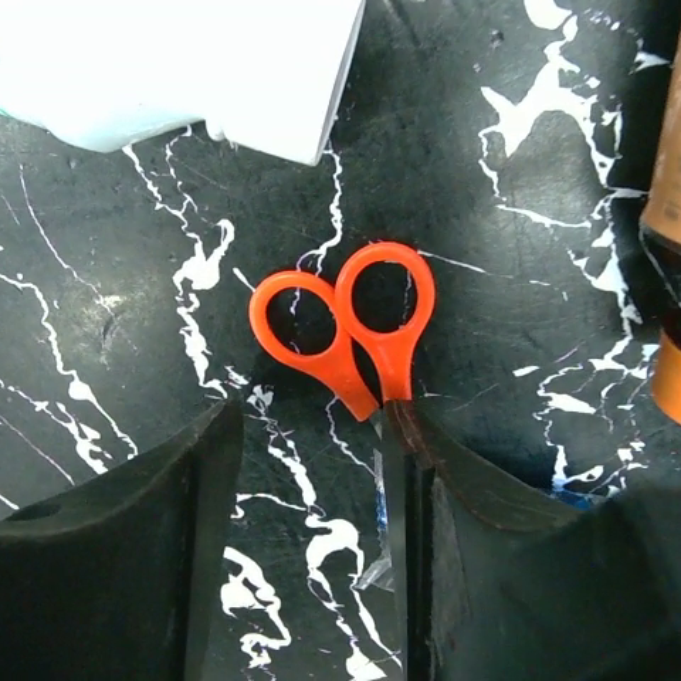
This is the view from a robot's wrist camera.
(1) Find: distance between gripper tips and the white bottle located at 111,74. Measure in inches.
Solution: 3.6 in
